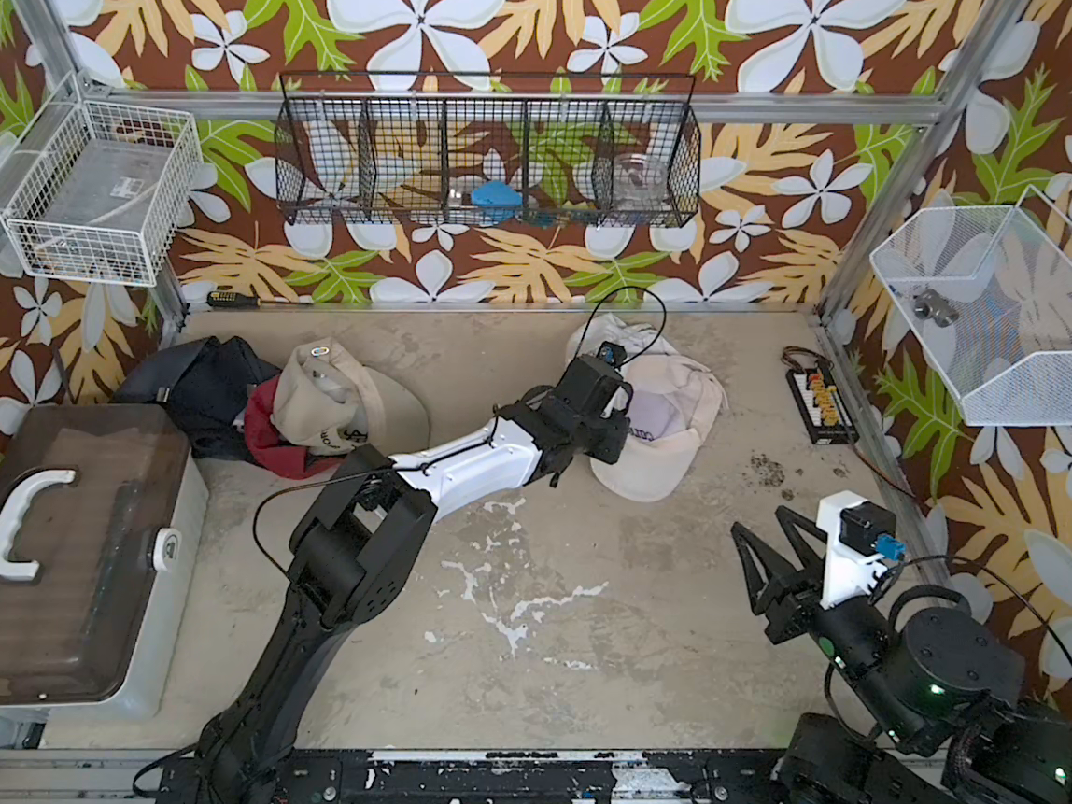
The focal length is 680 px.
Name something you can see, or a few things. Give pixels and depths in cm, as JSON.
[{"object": "maroon baseball cap", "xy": [281, 458], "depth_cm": 90.2}, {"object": "black baseball cap", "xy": [208, 381], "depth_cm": 102.5}, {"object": "white mesh basket", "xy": [1029, 324], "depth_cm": 81.9}, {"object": "small dark object in basket", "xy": [927, 304], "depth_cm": 86.5}, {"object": "white wire basket", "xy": [88, 192], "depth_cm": 86.8}, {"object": "black wire basket", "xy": [386, 149], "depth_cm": 99.8}]
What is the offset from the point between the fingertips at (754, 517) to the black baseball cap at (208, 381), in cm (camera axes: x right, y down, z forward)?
-66.1, -12.7, 37.4
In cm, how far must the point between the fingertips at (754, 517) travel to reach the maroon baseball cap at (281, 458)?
57.7
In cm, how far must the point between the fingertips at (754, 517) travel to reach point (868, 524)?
14.4
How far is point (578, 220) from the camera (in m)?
0.957
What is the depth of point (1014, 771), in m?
0.466
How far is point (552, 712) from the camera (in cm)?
81.4
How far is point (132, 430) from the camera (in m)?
0.889
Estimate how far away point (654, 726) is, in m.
0.809
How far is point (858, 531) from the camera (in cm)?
51.9
